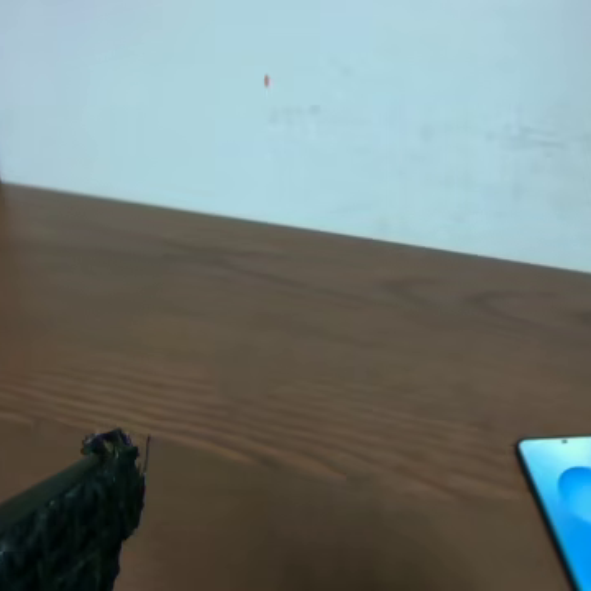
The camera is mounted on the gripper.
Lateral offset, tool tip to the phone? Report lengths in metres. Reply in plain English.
I need to move sideways to line up with the phone, and the move is 0.134 meters to the right.
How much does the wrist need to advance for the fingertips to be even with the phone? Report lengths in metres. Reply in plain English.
Looking down the gripper's axis, the fingertips are behind the phone by 0.213 meters.
